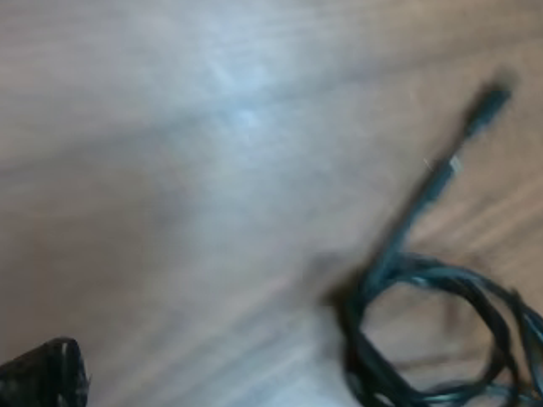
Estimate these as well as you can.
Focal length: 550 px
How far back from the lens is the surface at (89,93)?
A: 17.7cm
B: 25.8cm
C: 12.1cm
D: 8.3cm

B

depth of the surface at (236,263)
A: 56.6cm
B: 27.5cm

B

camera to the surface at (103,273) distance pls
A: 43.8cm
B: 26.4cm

B

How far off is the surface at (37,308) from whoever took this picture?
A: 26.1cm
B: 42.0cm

A

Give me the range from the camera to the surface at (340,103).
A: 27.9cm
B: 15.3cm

A

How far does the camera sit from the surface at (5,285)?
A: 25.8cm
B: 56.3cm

A

